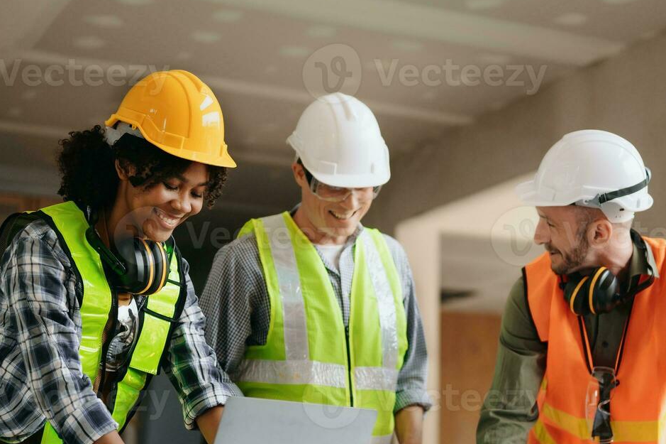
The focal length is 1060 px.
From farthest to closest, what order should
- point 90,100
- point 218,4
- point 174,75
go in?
point 90,100, point 218,4, point 174,75

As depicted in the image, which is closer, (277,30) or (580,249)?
(580,249)

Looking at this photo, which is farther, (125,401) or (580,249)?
(580,249)

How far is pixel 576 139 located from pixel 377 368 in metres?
0.77

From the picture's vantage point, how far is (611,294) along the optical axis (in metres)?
2.45

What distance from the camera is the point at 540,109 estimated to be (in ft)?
19.5

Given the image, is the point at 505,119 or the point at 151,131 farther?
the point at 505,119

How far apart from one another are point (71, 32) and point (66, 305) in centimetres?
356

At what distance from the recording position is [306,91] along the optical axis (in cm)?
598

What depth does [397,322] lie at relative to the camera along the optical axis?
282 cm

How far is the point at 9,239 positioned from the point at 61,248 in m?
0.12

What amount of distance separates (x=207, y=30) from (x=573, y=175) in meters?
2.97

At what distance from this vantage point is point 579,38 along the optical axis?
5.26m

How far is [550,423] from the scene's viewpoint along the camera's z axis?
2.55 meters

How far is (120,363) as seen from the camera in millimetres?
2058

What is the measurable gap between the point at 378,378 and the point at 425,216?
430 cm

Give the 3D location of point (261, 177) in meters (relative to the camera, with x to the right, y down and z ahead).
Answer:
(-0.50, -0.31, 7.51)

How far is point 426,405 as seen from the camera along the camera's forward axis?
282 cm

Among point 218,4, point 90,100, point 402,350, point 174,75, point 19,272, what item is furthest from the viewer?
point 90,100

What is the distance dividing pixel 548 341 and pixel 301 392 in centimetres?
63

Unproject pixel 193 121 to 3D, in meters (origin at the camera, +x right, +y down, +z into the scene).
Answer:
(-0.28, -0.20, 2.16)

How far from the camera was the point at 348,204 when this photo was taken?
2735 millimetres

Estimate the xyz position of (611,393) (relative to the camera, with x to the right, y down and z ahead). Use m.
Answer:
(0.65, 0.40, 2.46)
